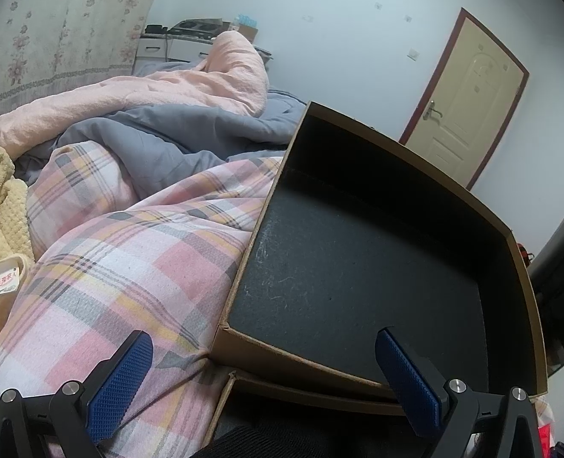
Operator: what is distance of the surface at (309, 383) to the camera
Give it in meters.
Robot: Its depth is about 0.110 m.
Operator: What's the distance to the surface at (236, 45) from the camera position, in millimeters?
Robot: It's roughly 442 mm from the lens.
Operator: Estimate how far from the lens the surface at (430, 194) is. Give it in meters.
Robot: 0.264 m from the camera.
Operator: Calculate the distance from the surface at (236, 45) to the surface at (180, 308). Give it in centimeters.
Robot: I'd say 53.5 cm.
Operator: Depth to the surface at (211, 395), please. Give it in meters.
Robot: 0.103 m from the camera.
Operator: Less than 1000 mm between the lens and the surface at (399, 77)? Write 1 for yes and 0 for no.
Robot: 0
